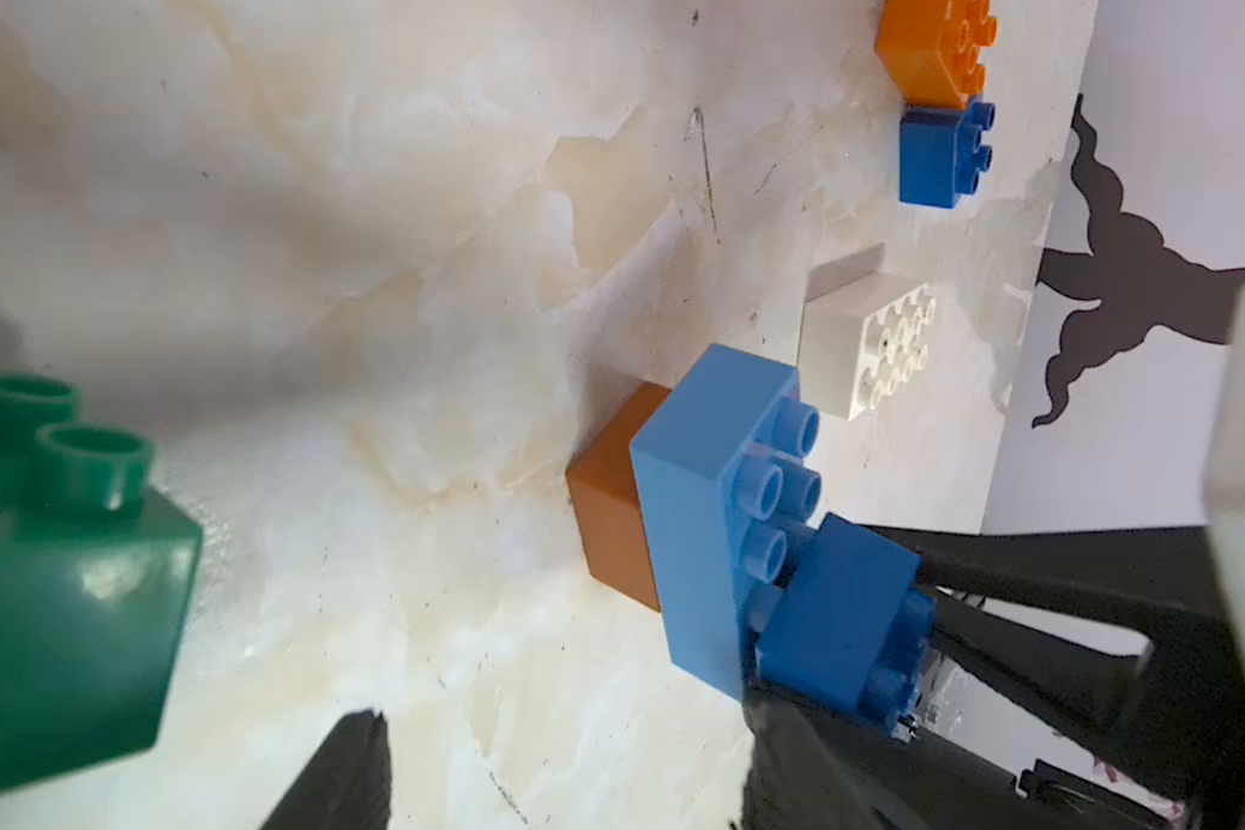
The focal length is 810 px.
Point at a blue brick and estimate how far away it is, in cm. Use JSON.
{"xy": [732, 492], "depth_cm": 14.0}
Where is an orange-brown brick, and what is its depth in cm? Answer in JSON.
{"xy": [939, 26], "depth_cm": 24.2}
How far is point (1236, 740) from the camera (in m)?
0.14
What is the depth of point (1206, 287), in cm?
58.2
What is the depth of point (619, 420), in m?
0.17
